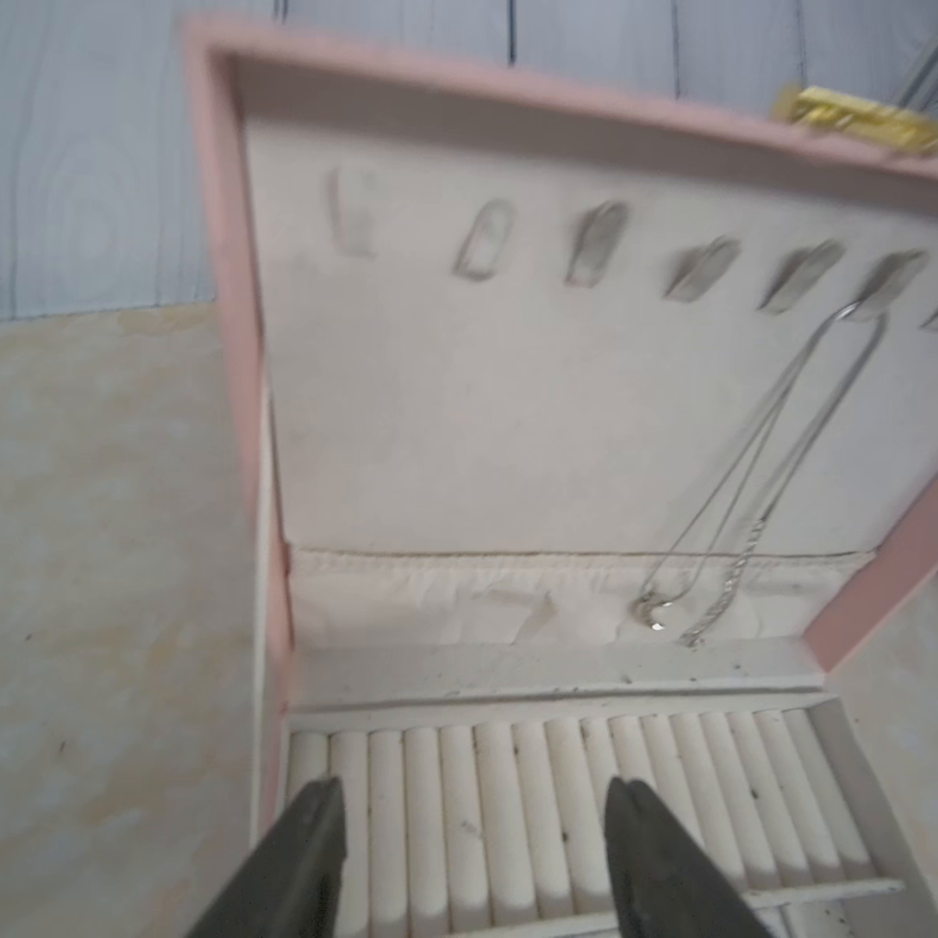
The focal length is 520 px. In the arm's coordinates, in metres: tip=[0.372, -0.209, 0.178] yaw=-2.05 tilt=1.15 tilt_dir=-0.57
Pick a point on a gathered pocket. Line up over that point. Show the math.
Gathered pocket: pixel (504, 602)
Going straight down, the gripper lands at: (391, 863)
Offset right in the image: about 0.032 m
Offset up in the image: about 0.073 m
Image right, in the arm's axes = (cos(yaw), sin(yaw)) = (cos(-2.05), sin(-2.05)) = (-0.461, -0.887)
Image up, in the arm's axes = (-sin(yaw), cos(yaw)) = (0.887, -0.461)
Move = offset right * image right + offset up * image up = 0.032 * (-0.461, -0.887) + 0.073 * (0.887, -0.461) = (0.050, -0.062) m
Goal = tip + move = (0.372, -0.209) + (0.050, -0.062) = (0.422, -0.271) m
Distance to move = sqrt(0.050^2 + (-0.062)^2) = 0.080 m
Lined up to begin with (within 0.02 m)? 0.080 >= 0.02, so no
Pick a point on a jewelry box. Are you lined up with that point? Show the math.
Jewelry box: pixel (223, 242)
Going straight down, the gripper lands at: (391, 863)
Offset right in the image: about -0.054 m
Offset up in the image: about 0.073 m
Image right, in the arm's axes = (cos(yaw), sin(yaw)) = (cos(-2.05), sin(-2.05)) = (-0.461, -0.887)
Image up, in the arm's axes = (-sin(yaw), cos(yaw)) = (0.887, -0.461)
Move = offset right * image right + offset up * image up = -0.054 * (-0.461, -0.887) + 0.073 * (0.887, -0.461) = (0.090, 0.014) m
Goal = tip + move = (0.372, -0.209) + (0.090, 0.014) = (0.462, -0.195) m
Distance to move = sqrt(0.090^2 + 0.014^2) = 0.091 m
Lined up (within 0.02 m)? 0.091 >= 0.02, so no
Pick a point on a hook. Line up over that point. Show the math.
Hook: pixel (889, 280)
Going straight down, the gripper lands at: (391, 863)
Offset right in the image: about 0.098 m
Offset up in the image: about 0.099 m
Image right, in the arm's axes = (cos(yaw), sin(yaw)) = (cos(-2.05), sin(-2.05)) = (-0.461, -0.887)
Image up, in the arm's axes = (-sin(yaw), cos(yaw)) = (0.887, -0.461)
Move = offset right * image right + offset up * image up = 0.098 * (-0.461, -0.887) + 0.099 * (0.887, -0.461) = (0.043, -0.133) m
Goal = tip + move = (0.372, -0.209) + (0.043, -0.133) = (0.415, -0.342) m
Distance to move = sqrt(0.043^2 + (-0.133)^2) = 0.140 m
Lined up to begin with (within 0.02 m)? 0.140 >= 0.02, so no
